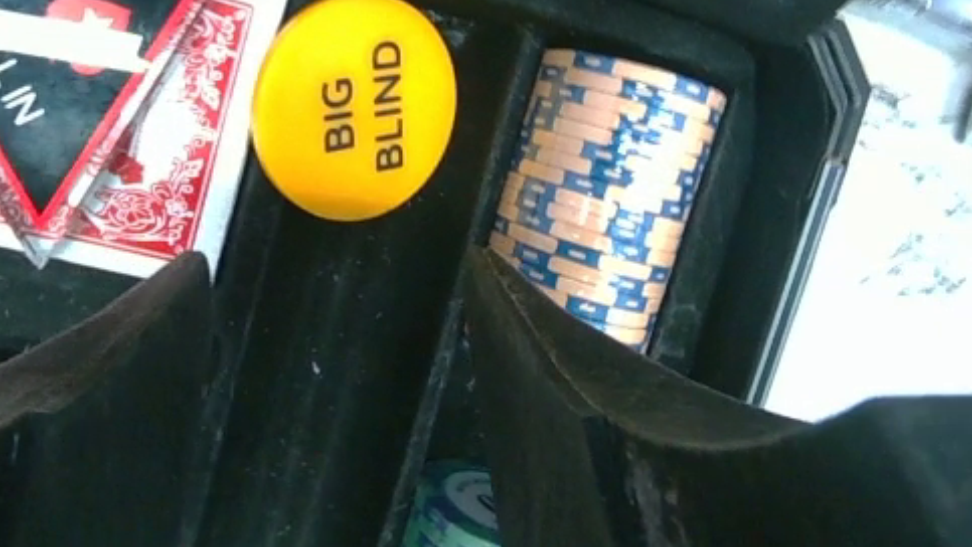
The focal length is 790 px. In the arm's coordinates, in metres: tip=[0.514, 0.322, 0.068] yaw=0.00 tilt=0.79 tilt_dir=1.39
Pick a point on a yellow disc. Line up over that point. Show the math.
Yellow disc: pixel (355, 91)
Where the gripper would land: (319, 239)
Gap right in the picture ≈ 0.006 m
Gap up in the picture ≈ 0.033 m
Picture right, in the arm's axes = (cos(yaw), sin(yaw)) = (cos(0.00), sin(0.00)) = (1.000, 0.000)
Picture up, in the arm's axes = (-sin(yaw), cos(yaw)) = (0.000, 1.000)
Move = gap right * picture right + gap up * picture up = 0.006 * (1.000, 0.000) + 0.033 * (0.000, 1.000) = (0.006, 0.033) m
New position = tip + move = (0.514, 0.322) + (0.006, 0.033) = (0.520, 0.355) m
Distance to move = sqrt(0.006^2 + 0.033^2) = 0.034 m
Lined up before the move (within 0.02 m)? 0.034 >= 0.02, so no
